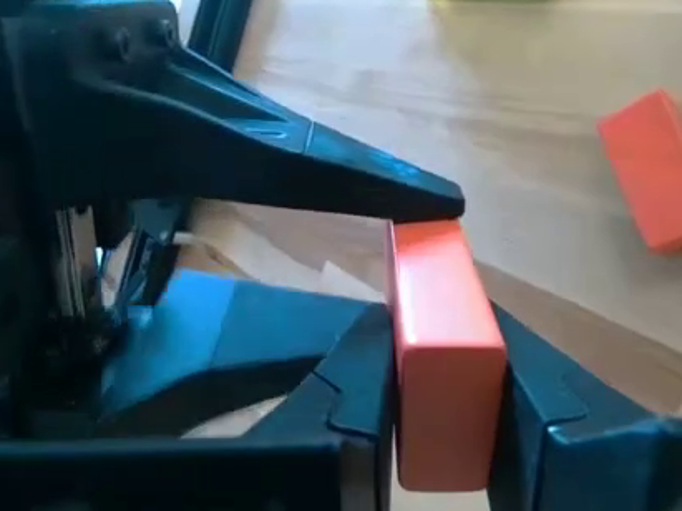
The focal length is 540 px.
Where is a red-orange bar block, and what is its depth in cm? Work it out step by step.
Pixel: (450, 340)
Opposite edges: (398, 359), (505, 352)
Apparent size = sqrt((505 - 398)**2 + (359 - 352)**2) = 107 px
Physical size ~ 1.5 cm
Depth = focal length * physical size / apparent size = 540 * 1.5 / 107 = 7.6 cm
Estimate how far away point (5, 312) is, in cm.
11.1
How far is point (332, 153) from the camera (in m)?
0.122
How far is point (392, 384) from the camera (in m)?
0.077
